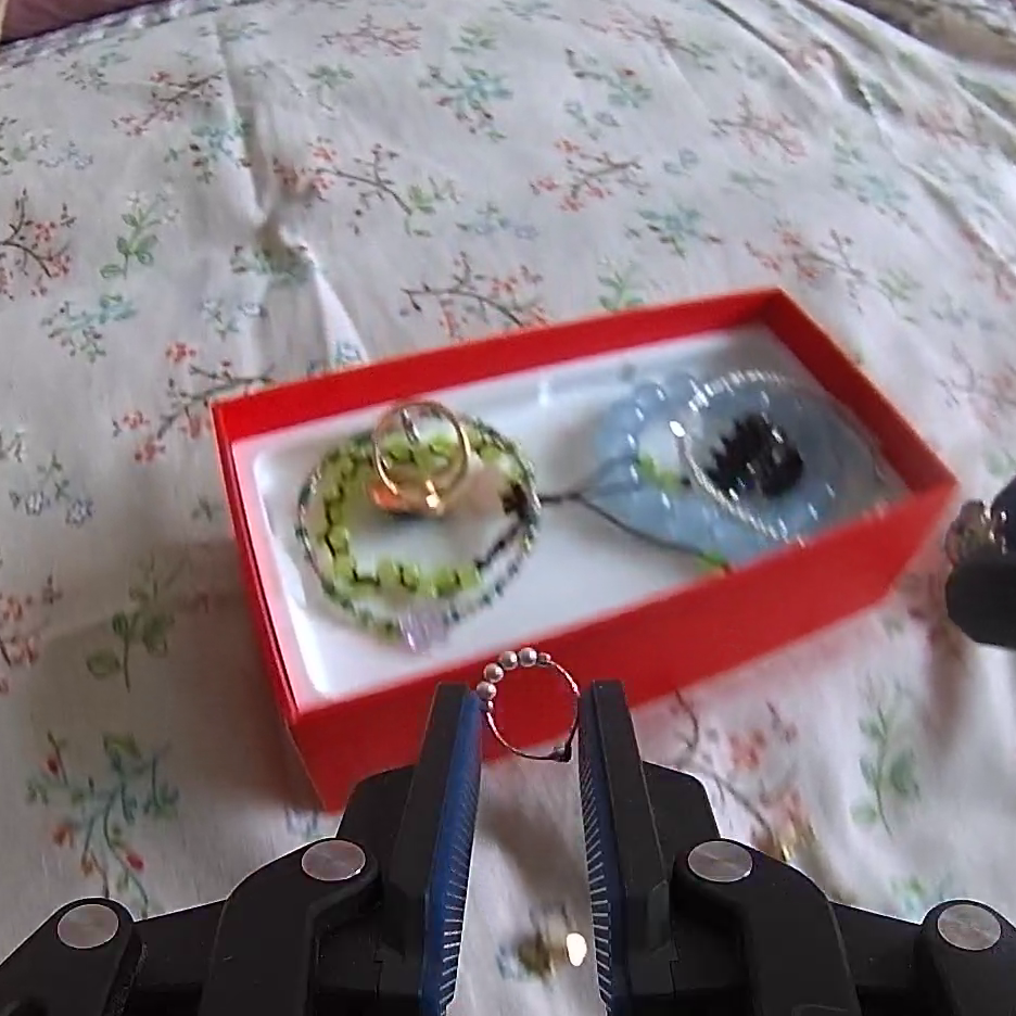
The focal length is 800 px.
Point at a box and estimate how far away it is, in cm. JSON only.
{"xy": [637, 621], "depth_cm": 16.8}
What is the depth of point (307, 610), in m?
0.178
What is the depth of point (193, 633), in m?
0.205
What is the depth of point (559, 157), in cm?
36.3
